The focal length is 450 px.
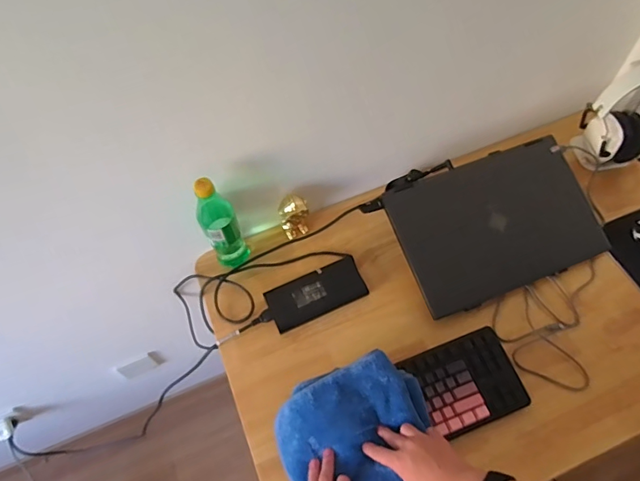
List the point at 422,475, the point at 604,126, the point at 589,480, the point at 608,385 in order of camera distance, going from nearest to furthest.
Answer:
the point at 422,475, the point at 608,385, the point at 604,126, the point at 589,480

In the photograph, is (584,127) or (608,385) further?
(584,127)

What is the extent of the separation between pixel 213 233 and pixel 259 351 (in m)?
0.22

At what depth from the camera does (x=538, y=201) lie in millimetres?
867

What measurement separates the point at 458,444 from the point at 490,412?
7.2 cm

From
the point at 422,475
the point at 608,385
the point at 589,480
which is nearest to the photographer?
the point at 422,475

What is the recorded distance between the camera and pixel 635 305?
80.7 centimetres

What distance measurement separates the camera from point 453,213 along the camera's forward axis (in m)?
0.85

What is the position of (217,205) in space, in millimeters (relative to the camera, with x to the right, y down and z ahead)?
(-172, -59, 764)

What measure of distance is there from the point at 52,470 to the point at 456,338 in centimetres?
125.6

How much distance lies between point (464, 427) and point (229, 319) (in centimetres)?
44.2

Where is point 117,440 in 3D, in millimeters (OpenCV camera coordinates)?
(-617, 608, 1382)

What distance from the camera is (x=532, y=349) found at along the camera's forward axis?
2.541 feet

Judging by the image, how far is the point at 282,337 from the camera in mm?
816

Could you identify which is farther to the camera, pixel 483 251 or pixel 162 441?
pixel 162 441

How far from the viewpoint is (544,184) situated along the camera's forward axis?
2.849 ft

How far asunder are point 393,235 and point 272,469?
0.46m

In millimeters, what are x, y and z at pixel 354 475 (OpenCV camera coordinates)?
(48, 326, 631)

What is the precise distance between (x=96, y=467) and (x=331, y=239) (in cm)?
105.4

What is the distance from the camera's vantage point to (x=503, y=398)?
716 millimetres

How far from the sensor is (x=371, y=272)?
859 mm

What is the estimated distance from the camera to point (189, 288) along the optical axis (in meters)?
1.02
